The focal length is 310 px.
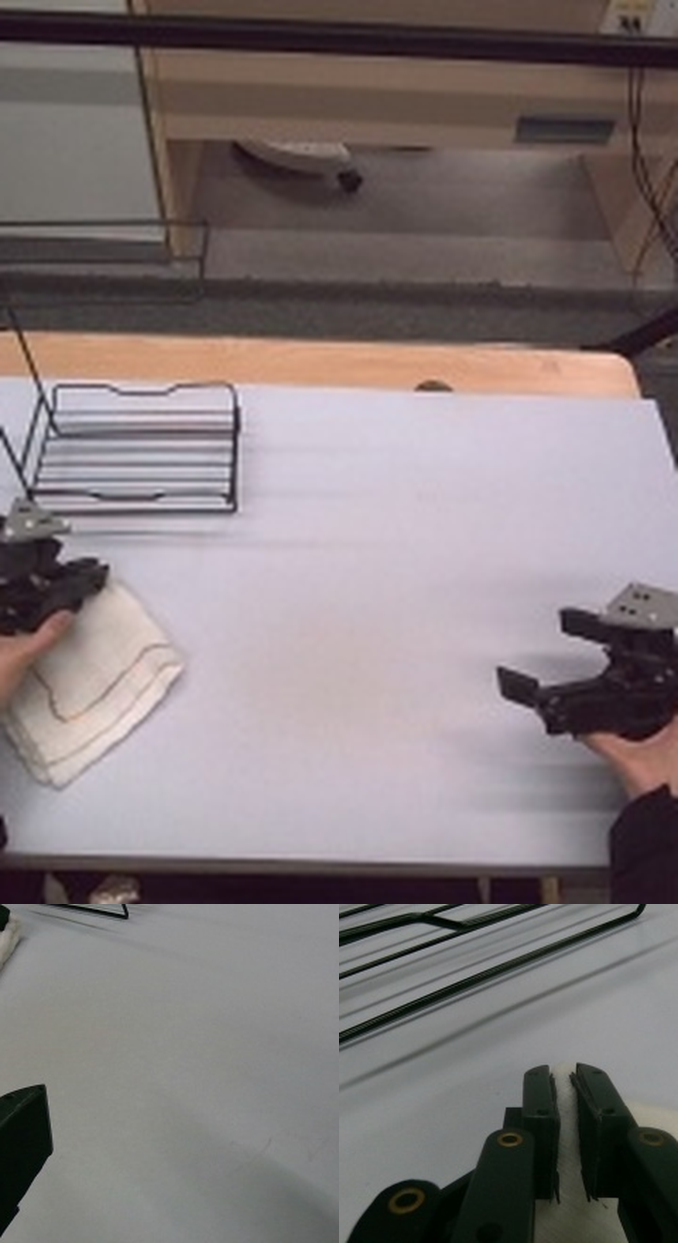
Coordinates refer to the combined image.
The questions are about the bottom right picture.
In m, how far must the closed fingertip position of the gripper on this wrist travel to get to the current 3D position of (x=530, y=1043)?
0.041

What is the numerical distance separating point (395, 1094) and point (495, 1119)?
0.046 meters

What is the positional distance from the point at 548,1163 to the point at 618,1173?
0.055ft

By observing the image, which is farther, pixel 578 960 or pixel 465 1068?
pixel 578 960

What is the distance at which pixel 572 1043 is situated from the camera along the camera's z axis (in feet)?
0.478

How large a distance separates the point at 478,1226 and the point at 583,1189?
0.047 meters

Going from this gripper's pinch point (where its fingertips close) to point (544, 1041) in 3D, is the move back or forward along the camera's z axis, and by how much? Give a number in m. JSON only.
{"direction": "forward", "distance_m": 0.034}

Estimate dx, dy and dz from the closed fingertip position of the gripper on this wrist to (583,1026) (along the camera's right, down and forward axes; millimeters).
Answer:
(19, -31, 38)

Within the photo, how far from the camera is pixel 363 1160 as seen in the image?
124 millimetres

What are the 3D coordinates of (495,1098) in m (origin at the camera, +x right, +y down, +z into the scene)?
(-0.006, 0.011, 0.134)

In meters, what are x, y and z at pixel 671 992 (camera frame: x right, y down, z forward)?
(0.088, -0.044, 0.158)

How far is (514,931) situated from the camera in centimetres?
18.3

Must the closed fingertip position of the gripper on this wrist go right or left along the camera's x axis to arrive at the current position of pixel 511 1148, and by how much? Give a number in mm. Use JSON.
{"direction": "left", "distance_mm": 17}

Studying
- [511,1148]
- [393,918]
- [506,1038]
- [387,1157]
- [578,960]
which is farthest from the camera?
[578,960]

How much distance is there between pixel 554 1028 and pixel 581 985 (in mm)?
33

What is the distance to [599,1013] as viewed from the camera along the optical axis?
153mm

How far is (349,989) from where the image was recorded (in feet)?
0.543

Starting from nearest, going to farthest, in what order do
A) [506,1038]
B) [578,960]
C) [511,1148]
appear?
[511,1148], [506,1038], [578,960]

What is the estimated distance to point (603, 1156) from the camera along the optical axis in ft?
0.236

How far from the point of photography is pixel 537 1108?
0.079 m

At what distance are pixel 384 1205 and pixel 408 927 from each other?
0.575 ft

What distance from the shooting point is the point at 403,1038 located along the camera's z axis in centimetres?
15.0

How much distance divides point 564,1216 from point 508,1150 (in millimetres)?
32

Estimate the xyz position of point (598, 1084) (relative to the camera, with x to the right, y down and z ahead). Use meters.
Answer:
(0.026, 0.003, 0.088)

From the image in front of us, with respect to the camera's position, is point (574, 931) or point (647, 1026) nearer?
point (647, 1026)

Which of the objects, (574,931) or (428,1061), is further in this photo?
(574,931)

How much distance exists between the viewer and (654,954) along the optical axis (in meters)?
0.172
